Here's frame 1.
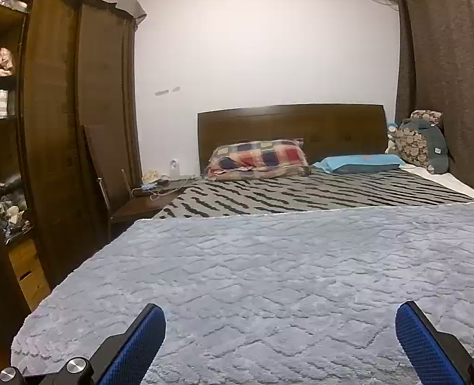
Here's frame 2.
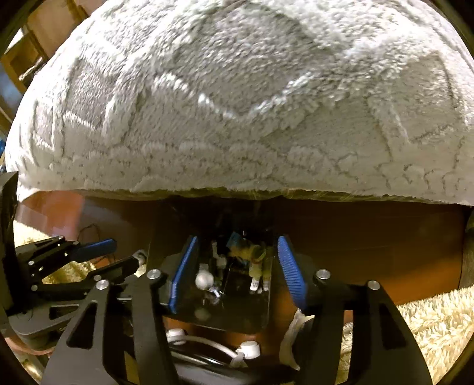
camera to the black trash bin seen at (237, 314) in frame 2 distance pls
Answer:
0.35 meters
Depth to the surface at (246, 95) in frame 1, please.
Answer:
2.10 meters
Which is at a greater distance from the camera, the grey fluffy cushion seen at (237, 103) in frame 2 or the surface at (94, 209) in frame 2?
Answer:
The surface at (94, 209) in frame 2
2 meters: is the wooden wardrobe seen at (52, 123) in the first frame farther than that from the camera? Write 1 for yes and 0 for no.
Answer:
0
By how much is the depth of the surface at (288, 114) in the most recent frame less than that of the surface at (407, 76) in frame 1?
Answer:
1.75 meters
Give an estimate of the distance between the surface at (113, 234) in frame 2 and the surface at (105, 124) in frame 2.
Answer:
0.63 meters
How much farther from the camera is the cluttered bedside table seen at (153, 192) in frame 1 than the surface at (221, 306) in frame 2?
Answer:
1.58 meters
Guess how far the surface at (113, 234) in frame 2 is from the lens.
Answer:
0.55 meters
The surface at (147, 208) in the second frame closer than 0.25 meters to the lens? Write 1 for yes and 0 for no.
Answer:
0
